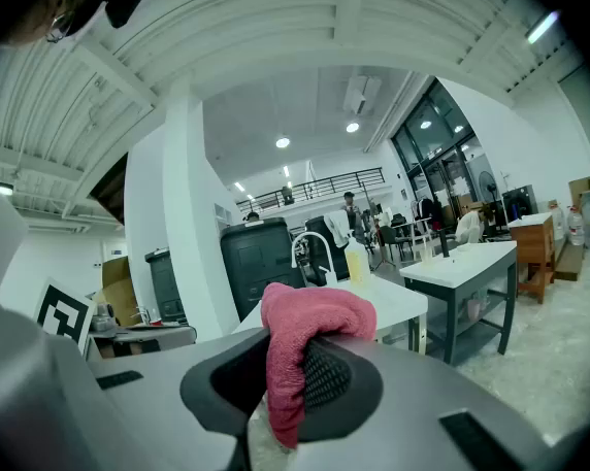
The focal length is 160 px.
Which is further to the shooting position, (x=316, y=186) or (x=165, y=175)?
(x=316, y=186)

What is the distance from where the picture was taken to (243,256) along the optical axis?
1.09 meters

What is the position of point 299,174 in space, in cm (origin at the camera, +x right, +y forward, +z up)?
(22.3, 668.9, 268.8)

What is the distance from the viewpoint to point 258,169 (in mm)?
6263

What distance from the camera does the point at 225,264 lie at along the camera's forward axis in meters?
1.07

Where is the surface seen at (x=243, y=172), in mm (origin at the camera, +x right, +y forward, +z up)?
(-2115, 6170, 2687)

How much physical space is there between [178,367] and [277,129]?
6.57 metres

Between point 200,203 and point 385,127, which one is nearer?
point 200,203

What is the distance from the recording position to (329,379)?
0.06 metres

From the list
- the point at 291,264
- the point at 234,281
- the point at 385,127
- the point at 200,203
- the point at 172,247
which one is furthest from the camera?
the point at 385,127

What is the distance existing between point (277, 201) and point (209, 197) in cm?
541.1

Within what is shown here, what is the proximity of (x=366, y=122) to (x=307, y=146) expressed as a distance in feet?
8.81

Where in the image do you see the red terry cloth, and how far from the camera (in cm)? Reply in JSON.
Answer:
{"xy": [307, 323], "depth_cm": 7.8}

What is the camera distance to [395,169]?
590.4 cm

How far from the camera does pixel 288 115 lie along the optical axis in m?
4.75

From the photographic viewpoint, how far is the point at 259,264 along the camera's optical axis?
1.10 metres

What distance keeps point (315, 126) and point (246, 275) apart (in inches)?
254.33

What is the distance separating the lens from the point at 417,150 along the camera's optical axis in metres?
4.71
